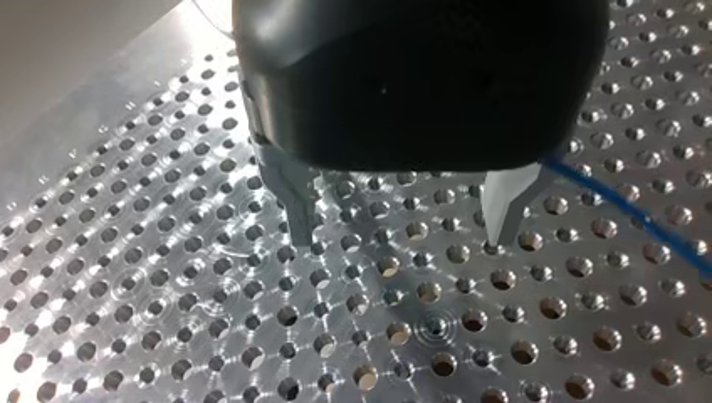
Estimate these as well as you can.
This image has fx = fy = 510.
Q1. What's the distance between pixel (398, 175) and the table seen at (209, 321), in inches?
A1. roughly 4.1 inches

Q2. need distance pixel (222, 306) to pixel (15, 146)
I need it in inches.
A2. roughly 7.0 inches

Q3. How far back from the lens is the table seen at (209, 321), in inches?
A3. roughly 8.2 inches

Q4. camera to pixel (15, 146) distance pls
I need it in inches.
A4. roughly 11.5 inches

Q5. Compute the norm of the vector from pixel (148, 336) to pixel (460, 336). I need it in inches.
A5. roughly 5.0 inches

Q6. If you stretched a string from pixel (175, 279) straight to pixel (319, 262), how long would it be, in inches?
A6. roughly 2.5 inches

